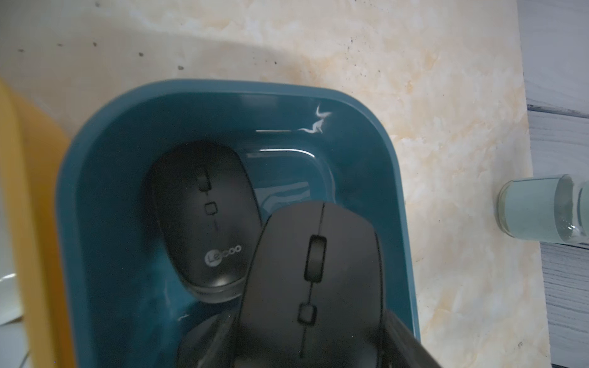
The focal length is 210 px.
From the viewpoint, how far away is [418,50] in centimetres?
24.2

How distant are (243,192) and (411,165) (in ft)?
0.61

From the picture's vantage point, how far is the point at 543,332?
325 millimetres

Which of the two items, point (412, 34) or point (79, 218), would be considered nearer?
point (79, 218)

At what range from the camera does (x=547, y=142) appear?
0.35m

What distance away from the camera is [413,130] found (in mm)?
232

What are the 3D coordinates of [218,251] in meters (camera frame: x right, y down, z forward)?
(-0.043, 0.036, 0.118)

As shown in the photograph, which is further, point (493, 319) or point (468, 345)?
point (493, 319)

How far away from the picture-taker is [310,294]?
0.07m

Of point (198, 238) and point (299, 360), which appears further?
point (198, 238)

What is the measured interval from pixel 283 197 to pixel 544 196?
0.32 m

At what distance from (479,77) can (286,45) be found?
0.924 feet

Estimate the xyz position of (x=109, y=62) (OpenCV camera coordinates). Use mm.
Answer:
(-110, -67, 131)

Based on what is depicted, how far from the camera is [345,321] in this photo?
2.63 inches

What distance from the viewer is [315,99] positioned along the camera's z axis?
0.11m

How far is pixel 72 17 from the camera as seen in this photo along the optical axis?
0.13 metres

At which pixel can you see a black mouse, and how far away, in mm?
(312, 290), 70 mm

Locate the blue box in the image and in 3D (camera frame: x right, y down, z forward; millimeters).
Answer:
(394,179), at (60, -2, 125)

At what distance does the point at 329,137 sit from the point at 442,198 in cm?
18.1
